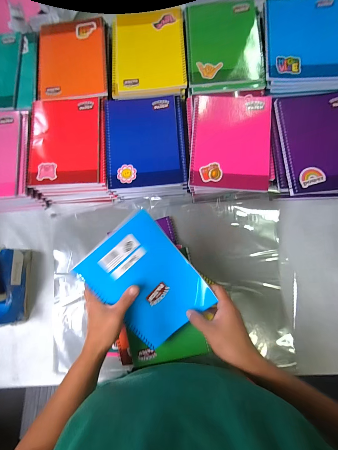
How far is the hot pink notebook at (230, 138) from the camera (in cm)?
42.7
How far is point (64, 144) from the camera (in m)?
0.454
